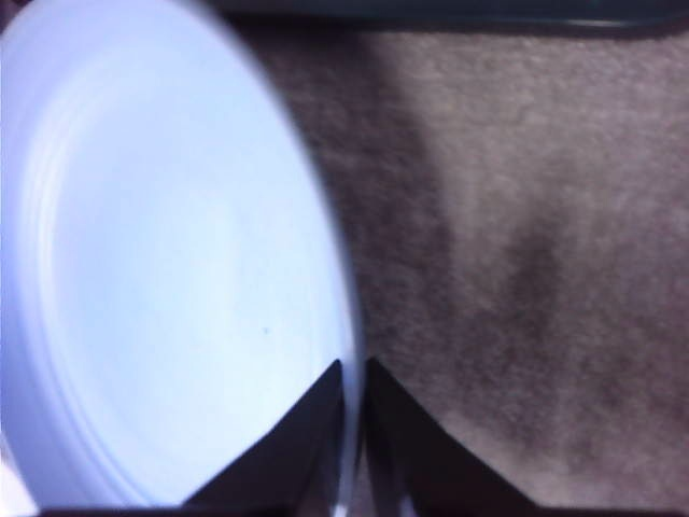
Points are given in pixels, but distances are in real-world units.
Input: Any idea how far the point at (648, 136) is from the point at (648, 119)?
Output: 3 mm
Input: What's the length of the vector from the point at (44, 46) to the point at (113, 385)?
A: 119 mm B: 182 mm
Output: A
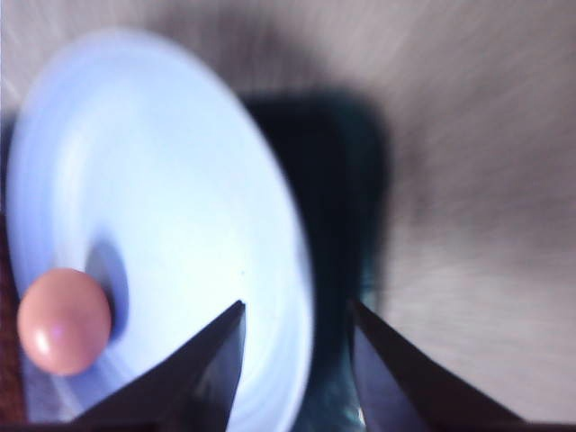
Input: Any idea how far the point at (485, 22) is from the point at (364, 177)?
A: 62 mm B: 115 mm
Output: A
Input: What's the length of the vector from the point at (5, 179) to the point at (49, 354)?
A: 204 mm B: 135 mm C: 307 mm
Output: B
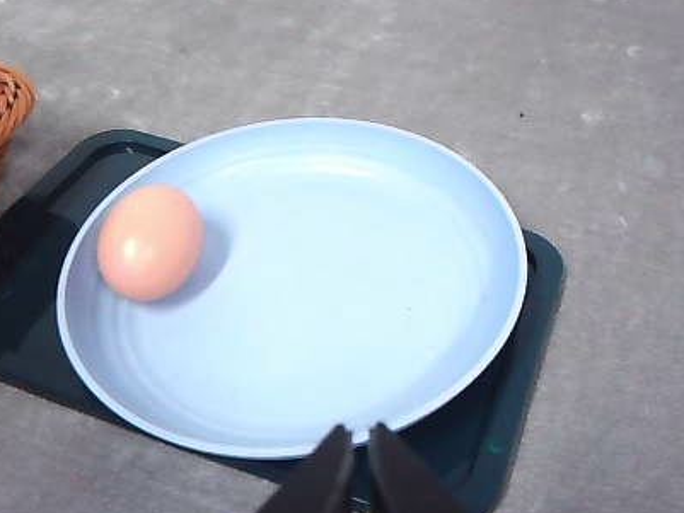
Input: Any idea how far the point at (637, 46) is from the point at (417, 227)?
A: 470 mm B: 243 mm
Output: B
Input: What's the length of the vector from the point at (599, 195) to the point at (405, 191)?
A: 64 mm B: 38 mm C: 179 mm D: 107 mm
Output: D
